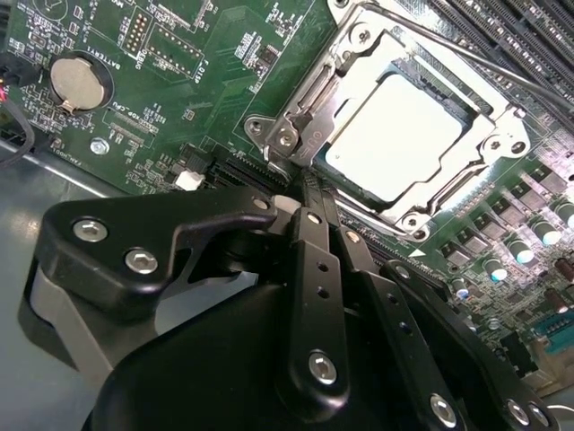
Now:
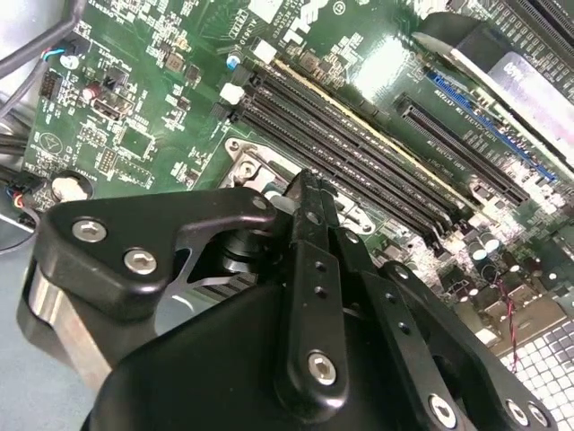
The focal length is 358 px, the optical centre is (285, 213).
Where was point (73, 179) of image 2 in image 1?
[84, 61]
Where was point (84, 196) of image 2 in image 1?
[100, 92]
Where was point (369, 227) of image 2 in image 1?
[523, 146]
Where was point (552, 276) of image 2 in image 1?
out of view
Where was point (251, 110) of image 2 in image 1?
out of view
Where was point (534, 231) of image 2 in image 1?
out of view
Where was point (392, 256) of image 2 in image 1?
[547, 191]
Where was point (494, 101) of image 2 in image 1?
out of view
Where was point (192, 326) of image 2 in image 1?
on the gripper
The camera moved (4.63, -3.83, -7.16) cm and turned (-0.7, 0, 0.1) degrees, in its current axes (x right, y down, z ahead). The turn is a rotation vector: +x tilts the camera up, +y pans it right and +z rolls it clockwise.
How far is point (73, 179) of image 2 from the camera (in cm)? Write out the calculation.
Match in image 1: (84, 61)
Lens distortion: small
With the camera's turn undone = (84, 61) rotated by (0.7, 0, -0.1) degrees = (83, 56)
Disparity in y = 56 − 179 = -123 px
Pixels from centre = 56 − 213 = -157 px
Depth = (focal length × move down − pixels from centre × move ahead) / disparity = (358 × (-3.83) − (-157) × (-7.16)) / (-123) = (-1371.14 − 1124.12) / (-123) = -2495.26 / (-123) = 20.3 cm
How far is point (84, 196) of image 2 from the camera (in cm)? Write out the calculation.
Match in image 1: (100, 92)
Lens distortion: small
With the camera's turn undone = (100, 92) rotated by (0.7, 0, -0.1) degrees = (99, 87)
Disparity in y = 87 − 196 = -109 px
Pixels from centre = 87 − 213 = -126 px
Depth = (focal length × move down − pixels from centre × move ahead) / disparity = (358 × (-3.83) − (-126) × (-7.16)) / (-109) = (-1371.14 − 902.16) / (-109) = -2273.3 / (-109) = 20.9 cm
